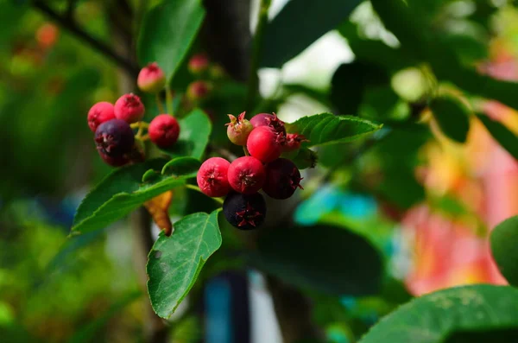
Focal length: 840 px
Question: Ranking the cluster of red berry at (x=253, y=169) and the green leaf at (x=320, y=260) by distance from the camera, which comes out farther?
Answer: the green leaf

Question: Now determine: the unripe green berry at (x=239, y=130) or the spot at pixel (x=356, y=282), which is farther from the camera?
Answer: the spot at pixel (x=356, y=282)

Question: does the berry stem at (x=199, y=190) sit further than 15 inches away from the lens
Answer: no

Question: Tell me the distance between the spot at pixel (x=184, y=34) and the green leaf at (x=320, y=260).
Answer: roughly 3.8 inches

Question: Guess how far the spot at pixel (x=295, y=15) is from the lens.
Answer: roughly 10.6 inches

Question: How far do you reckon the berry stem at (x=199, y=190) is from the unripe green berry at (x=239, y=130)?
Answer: roughly 0.7 inches

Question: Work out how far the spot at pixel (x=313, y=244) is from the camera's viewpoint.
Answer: roughly 11.7 inches

